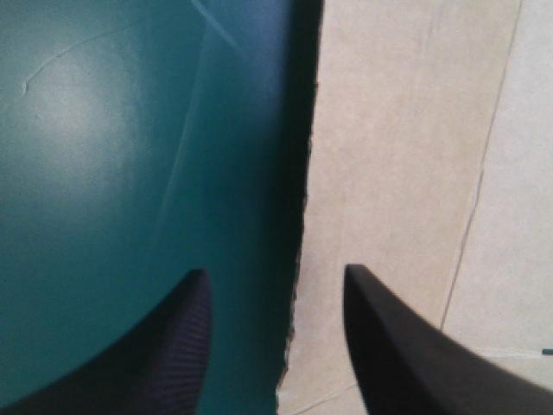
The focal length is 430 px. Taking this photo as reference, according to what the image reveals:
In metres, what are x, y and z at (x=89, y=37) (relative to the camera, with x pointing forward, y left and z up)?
(0.164, 0.070, 0.056)

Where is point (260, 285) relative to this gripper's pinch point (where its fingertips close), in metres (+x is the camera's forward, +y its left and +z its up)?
(0.081, 0.007, -0.015)

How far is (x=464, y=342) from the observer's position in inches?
8.64

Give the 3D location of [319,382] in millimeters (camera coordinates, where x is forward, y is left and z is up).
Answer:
(215, -23, -98)

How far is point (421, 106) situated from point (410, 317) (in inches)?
4.55

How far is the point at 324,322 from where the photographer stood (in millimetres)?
205

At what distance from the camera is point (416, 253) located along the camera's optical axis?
7.90 inches

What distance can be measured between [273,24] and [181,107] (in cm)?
4.9

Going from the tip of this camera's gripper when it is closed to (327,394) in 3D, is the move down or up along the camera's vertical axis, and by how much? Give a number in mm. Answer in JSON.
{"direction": "down", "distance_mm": 74}

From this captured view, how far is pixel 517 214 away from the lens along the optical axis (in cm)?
20.0

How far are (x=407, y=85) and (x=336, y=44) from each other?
3.4cm

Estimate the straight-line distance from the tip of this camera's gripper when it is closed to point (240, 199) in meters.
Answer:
0.074

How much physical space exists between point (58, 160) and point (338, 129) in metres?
0.116

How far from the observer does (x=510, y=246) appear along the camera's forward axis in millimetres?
205

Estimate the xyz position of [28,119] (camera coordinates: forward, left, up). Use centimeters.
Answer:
(17.1, 9.7, 2.6)

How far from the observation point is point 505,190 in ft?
0.643

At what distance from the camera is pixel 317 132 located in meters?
0.178

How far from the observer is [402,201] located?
0.192m

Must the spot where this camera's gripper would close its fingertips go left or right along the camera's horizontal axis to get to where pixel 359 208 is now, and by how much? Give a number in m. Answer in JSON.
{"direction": "right", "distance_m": 0.037}

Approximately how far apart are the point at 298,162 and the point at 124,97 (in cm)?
7.5

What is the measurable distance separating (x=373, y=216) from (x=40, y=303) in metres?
0.155

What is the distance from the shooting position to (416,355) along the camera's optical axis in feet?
0.242
